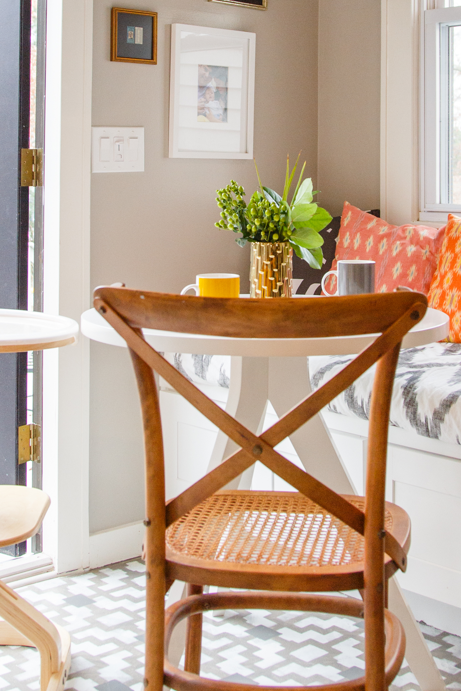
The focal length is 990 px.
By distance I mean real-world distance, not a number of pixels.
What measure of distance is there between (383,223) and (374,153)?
323 mm

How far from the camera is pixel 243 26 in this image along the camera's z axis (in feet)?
10.2

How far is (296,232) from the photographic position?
210cm

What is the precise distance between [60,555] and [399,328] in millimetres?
1689

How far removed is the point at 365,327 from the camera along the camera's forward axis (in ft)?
4.68

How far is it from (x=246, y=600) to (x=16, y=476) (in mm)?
1222

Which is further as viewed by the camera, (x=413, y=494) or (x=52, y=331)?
(x=413, y=494)

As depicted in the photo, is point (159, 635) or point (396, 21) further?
point (396, 21)

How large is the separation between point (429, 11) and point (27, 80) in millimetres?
1318

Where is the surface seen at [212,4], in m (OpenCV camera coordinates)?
(-0.05, -1.07, 3.00)

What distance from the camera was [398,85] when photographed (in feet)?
10.3

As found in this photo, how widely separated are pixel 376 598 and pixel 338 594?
4.09ft

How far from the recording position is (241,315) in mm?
1417

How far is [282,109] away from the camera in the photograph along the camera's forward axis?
329 centimetres

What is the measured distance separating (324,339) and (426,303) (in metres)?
0.20

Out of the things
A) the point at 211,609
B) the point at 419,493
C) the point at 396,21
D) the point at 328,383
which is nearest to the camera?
the point at 328,383

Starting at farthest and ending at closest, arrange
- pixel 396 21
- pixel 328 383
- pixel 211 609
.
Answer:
pixel 396 21 → pixel 211 609 → pixel 328 383

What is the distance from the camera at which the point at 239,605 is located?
177 centimetres

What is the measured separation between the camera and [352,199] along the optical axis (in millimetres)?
3352

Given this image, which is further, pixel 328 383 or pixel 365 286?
pixel 365 286

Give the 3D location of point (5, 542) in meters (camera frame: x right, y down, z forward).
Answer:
(-0.43, 0.37, 1.94)

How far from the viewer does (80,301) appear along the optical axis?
2.75 meters

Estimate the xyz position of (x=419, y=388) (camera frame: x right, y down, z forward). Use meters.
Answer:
(0.44, 0.10, 2.33)
